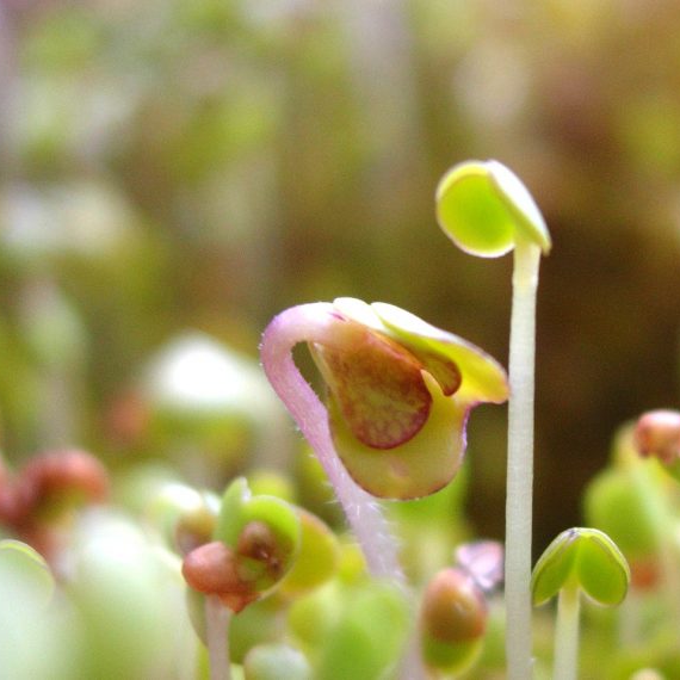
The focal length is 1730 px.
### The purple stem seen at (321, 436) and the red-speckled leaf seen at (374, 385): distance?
0.4cm

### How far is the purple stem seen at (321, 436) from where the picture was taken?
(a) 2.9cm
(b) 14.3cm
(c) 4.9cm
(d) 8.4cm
d

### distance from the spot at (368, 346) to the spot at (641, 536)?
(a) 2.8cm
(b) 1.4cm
a

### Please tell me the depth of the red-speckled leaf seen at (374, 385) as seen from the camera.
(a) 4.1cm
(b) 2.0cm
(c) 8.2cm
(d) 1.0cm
c

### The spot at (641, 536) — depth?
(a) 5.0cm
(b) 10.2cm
b

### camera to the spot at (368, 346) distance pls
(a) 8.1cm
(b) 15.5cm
a

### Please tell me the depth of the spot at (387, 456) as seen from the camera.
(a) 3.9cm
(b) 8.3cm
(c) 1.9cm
b

